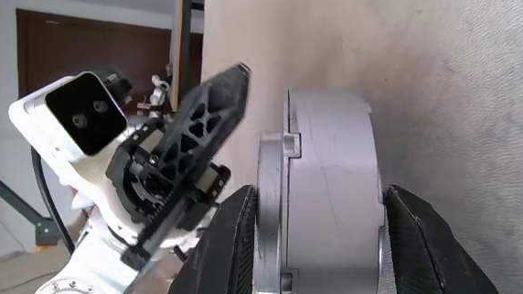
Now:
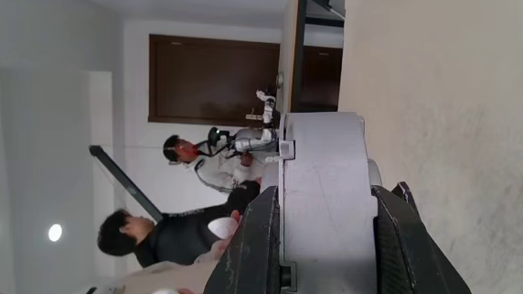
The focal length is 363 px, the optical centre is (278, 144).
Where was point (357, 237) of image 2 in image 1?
moved
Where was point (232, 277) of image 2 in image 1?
on the gripper
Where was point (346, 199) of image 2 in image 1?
moved
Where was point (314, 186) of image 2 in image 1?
moved
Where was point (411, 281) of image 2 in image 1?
on the gripper
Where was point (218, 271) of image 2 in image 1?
on the gripper
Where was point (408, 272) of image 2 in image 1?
on the gripper
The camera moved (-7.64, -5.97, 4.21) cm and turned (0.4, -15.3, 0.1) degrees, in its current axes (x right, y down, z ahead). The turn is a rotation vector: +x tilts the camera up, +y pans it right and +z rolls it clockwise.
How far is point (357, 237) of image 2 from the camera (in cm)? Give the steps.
Match in image 1: it moved, so can't triangulate
Depth by eye: about 8.5 cm
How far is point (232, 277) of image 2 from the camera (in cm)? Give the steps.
Match in image 1: it moves with the camera, so can't triangulate
Depth by eye: about 6.9 cm
